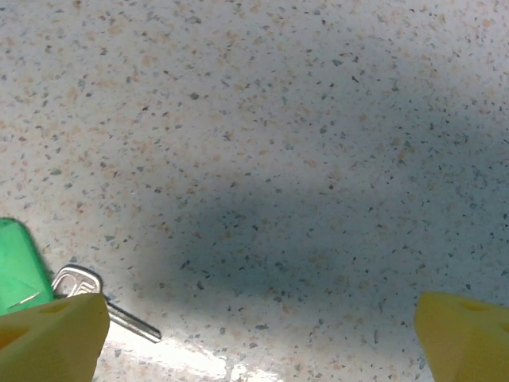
(1) For the green key at pixel [25, 286] to come late in a sideways sweep across the picture, which side should the sweep start on, right or left?
A: left
B: right
Solution: B
(2) If the camera wanted to lean toward the silver key at pixel [83, 282], which way would it lean, right or left?
A: right
B: left
Solution: B
(3) Would the right arm have the shorter reach to the green key at pixel [25, 286], if arms stood at the photo's left and right edges?
A: yes
B: no
Solution: B
